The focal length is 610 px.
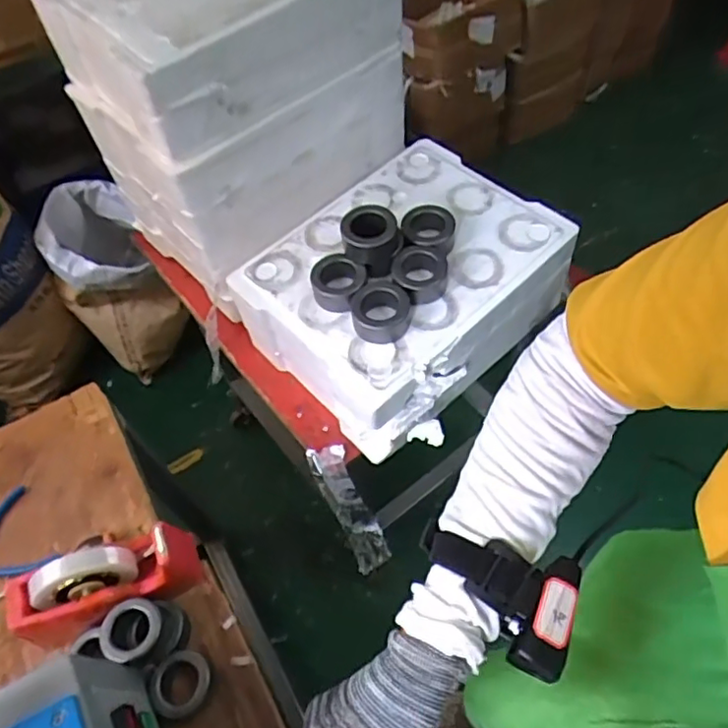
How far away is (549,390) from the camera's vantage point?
371 millimetres

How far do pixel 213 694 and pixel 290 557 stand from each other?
706 mm

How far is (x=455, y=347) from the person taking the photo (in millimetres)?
734

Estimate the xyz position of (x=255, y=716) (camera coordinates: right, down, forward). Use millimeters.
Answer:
(-124, 402, 694)

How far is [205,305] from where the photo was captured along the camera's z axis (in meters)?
0.987

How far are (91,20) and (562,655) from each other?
0.740 m

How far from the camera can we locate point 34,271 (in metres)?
1.449

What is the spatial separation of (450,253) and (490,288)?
6.7 centimetres

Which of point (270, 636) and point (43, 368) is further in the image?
point (43, 368)

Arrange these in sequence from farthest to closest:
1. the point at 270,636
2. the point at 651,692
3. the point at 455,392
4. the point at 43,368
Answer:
the point at 43,368, the point at 270,636, the point at 455,392, the point at 651,692

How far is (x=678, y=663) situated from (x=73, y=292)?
1526 millimetres

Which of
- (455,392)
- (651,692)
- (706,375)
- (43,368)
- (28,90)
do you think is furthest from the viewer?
(28,90)

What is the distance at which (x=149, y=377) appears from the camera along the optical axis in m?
1.679

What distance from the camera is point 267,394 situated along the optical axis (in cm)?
87.2

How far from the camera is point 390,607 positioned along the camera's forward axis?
1.402 metres

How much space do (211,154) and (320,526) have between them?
0.925 meters

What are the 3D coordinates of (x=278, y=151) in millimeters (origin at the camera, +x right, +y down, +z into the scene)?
(-116, -290, 830)

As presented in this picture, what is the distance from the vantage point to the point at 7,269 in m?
1.410

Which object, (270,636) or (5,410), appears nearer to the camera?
(270,636)

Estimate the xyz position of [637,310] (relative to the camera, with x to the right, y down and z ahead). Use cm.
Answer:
(14.0, -2.7, 31.2)

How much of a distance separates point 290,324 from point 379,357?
0.117 meters

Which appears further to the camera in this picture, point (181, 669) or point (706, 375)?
point (181, 669)

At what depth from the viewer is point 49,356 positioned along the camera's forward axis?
1577mm
